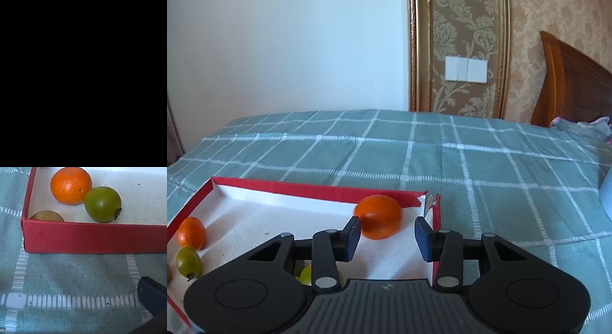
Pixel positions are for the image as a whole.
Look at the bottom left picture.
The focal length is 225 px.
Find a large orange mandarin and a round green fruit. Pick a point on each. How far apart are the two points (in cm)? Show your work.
Large orange mandarin: at (70, 185), depth ≈ 22.1 cm
Round green fruit: at (102, 204), depth ≈ 20.2 cm
Gap in the image plane ≈ 3.5 cm
Depth gap = 22.1 - 20.2 = 1.9 cm
Total distance = √(gap in the image plane² + depth gap²) = √(3.5² + 1.9²) = 4.0 cm
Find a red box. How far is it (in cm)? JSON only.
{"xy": [100, 237], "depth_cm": 17.0}
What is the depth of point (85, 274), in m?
0.167
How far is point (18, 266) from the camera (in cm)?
17.1
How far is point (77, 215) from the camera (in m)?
0.226
